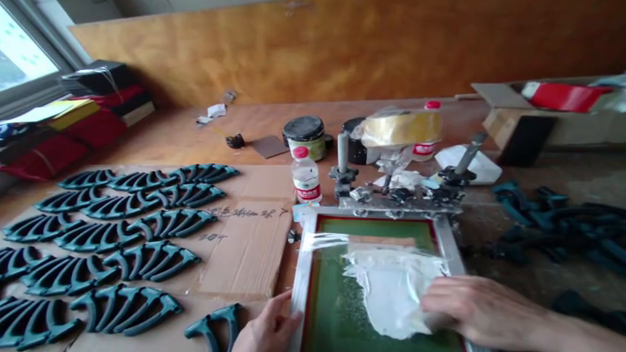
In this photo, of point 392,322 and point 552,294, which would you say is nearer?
point 392,322

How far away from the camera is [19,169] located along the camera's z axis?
2.829 ft

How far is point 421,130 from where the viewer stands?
1.244 ft

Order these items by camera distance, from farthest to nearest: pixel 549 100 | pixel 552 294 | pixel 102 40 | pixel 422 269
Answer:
pixel 102 40 → pixel 549 100 → pixel 552 294 → pixel 422 269

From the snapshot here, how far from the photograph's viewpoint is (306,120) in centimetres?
82.5

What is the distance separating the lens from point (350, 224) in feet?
1.73

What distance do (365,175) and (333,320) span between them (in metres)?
0.54

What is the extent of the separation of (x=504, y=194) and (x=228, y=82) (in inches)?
47.13

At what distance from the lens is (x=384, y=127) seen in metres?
0.40

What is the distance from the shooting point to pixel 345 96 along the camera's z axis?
1290mm

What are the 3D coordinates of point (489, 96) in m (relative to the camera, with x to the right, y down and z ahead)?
(0.485, -0.288, 0.810)

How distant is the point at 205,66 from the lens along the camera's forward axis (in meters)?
1.20

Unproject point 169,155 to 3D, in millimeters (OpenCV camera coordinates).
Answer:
(-541, -99, 980)

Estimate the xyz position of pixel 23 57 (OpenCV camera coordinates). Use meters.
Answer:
(-1.542, -0.831, 1.346)

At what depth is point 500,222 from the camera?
24.92 inches

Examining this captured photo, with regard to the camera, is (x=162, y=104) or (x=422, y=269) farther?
(x=162, y=104)

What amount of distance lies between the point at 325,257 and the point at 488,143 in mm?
800

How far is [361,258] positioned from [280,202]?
330 mm

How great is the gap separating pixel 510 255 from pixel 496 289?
1.034ft

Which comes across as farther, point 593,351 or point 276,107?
point 276,107

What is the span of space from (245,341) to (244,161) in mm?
708

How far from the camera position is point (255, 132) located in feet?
3.60

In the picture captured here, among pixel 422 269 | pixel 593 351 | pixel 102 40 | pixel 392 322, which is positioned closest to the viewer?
pixel 593 351
